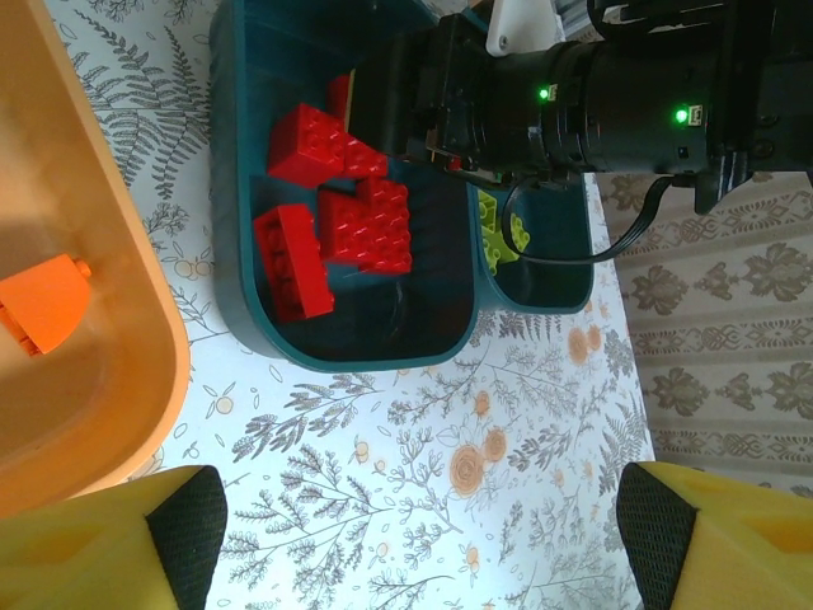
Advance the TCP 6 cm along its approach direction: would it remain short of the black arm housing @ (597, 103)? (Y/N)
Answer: Y
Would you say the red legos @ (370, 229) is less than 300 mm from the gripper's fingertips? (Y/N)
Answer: Y
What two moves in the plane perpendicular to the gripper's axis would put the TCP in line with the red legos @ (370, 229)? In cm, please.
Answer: In the tool frame, pointing the fingers straight at the red legos @ (370, 229) calls for a shift of 3.0 cm to the left and 2.6 cm down.
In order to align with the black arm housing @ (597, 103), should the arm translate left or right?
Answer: Looks like right.
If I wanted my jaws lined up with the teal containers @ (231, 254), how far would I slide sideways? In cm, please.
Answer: For the teal containers @ (231, 254): 8.8 cm to the left.
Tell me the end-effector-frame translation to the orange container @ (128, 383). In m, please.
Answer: The hand-frame displacement from the fingertips to the orange container @ (128, 383) is 0.128 m to the left, 0.054 m down and 0.112 m forward.
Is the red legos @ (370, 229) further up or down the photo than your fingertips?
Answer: In the photo, the red legos @ (370, 229) appears further up.
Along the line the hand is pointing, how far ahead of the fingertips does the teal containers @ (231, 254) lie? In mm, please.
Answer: Approx. 153 mm.
